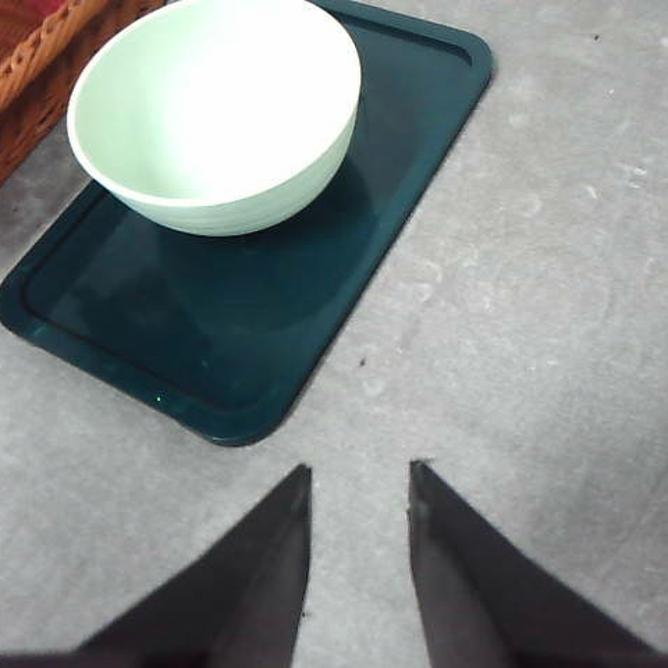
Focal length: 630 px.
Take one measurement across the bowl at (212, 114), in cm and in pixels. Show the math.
Actual size ~ 12.7 cm
Edge pixels: (67, 117), (355, 117)
Apparent size = 355 - 67 = 288 px
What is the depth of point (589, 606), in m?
0.076
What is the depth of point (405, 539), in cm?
25.0
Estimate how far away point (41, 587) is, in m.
0.254
